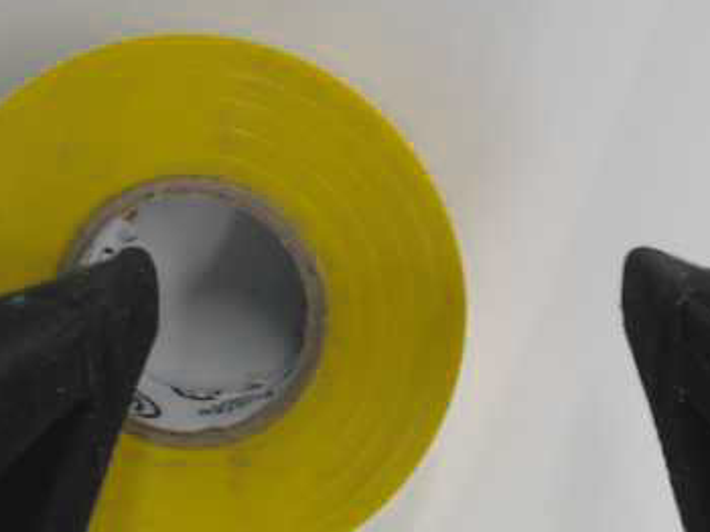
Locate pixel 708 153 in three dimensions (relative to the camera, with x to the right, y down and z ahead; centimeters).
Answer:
(5.3, -1.7, 19.1)

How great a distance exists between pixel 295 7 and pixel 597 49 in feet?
0.147

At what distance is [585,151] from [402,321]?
0.136 ft

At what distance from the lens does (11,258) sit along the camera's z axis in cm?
17.1

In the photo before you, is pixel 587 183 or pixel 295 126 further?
pixel 587 183

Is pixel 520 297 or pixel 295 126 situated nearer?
pixel 295 126

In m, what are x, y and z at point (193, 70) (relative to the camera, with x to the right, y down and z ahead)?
(-0.021, -0.026, 0.168)

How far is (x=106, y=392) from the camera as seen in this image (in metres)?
0.149

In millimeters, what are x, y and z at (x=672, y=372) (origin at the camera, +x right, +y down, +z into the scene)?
(35, 12, 141)

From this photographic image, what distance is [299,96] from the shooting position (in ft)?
0.550

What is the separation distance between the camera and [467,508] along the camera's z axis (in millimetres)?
199

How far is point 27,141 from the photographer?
0.554 feet

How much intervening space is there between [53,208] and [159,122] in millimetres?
18

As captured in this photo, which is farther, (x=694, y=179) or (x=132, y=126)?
(x=694, y=179)

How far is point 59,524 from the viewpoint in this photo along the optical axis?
13.6 centimetres

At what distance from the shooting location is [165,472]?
0.578 feet

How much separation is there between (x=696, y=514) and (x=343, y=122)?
66mm

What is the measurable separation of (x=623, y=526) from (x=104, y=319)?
9.5cm

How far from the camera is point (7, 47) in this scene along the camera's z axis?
187 mm

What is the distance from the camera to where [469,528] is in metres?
0.200
